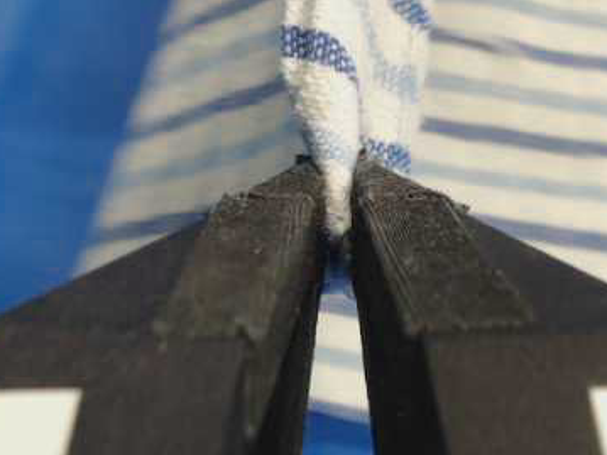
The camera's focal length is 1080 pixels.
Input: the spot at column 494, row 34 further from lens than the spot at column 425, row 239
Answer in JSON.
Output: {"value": true}
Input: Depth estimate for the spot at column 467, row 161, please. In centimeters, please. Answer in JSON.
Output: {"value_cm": 27.2}
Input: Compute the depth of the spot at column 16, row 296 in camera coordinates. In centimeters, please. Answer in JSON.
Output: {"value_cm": 27.1}
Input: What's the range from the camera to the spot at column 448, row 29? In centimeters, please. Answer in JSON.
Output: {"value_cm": 28.5}
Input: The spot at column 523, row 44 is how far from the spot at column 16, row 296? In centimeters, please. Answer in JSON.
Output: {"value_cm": 14.7}
